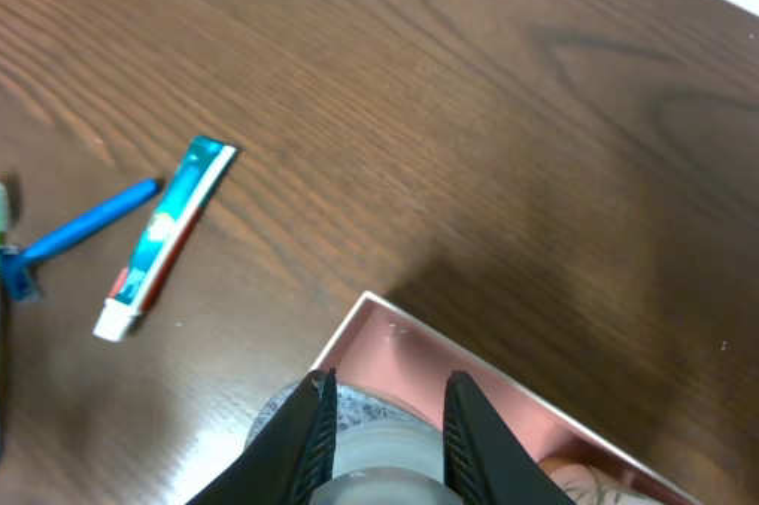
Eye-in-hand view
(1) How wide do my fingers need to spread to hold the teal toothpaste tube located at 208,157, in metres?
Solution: 0.024 m
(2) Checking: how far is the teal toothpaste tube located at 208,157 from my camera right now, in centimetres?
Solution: 32.9 cm
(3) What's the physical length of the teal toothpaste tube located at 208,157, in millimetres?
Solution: 144 mm
